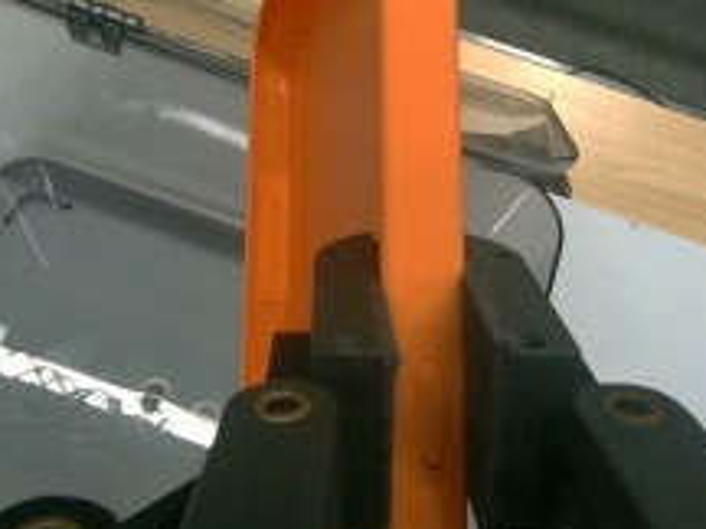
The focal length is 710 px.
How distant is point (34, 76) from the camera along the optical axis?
13.31 inches

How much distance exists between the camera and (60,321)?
0.286m

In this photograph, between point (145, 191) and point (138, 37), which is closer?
point (138, 37)

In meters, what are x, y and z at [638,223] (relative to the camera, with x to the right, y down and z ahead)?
(0.137, -0.020, 0.341)

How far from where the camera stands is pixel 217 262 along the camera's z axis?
306mm

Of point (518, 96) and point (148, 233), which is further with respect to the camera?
point (518, 96)

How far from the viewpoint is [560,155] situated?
247 mm

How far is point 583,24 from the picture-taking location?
1.377m

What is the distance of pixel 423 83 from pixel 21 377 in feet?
0.767

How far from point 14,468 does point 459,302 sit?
226 mm

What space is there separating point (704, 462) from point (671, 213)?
1.119ft

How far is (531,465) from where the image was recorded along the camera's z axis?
0.076m

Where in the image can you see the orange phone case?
(361, 148)

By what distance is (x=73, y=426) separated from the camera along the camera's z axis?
26.8cm

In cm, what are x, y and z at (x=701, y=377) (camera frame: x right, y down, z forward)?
(15.1, 4.9, 30.8)

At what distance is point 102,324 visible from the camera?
11.31 inches

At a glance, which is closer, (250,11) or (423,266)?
(423,266)
